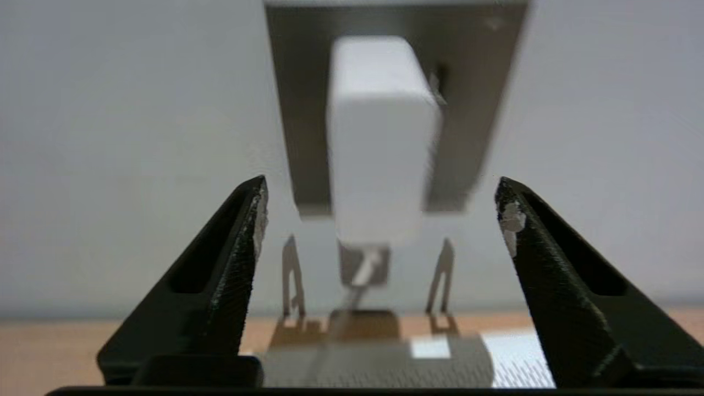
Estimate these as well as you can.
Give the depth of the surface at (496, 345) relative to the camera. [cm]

26.2 centimetres

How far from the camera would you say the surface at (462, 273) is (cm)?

25.0 centimetres

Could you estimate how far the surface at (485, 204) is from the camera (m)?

0.206 metres

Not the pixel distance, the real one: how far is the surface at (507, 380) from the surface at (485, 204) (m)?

0.129 metres

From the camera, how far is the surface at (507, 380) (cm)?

24.2 centimetres

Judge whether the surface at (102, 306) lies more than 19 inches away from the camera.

no

